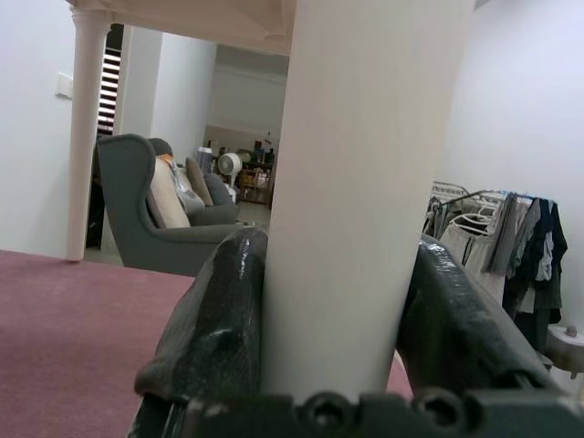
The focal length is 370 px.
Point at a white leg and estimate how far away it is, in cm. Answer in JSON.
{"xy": [374, 63], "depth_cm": 6.1}
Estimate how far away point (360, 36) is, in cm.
6.1
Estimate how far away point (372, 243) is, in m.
0.066
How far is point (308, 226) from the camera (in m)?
0.067
